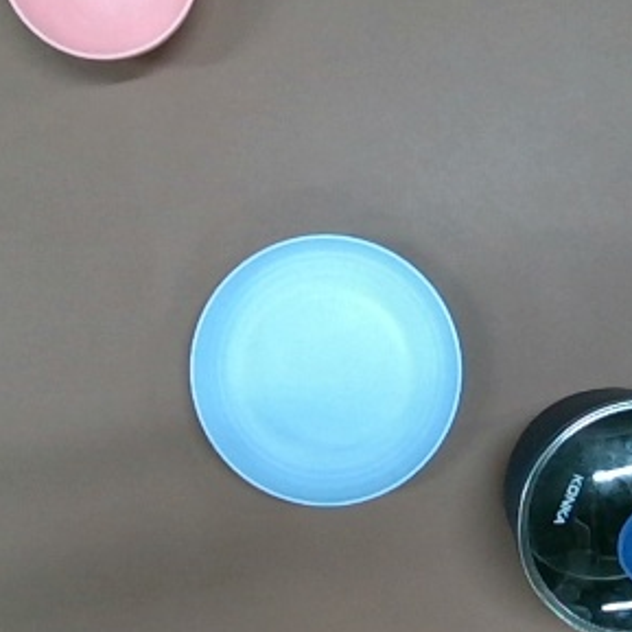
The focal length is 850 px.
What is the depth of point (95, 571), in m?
0.661
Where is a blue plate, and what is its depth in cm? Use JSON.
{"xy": [324, 370], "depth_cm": 64.1}
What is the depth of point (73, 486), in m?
0.656
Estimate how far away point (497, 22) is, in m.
0.607
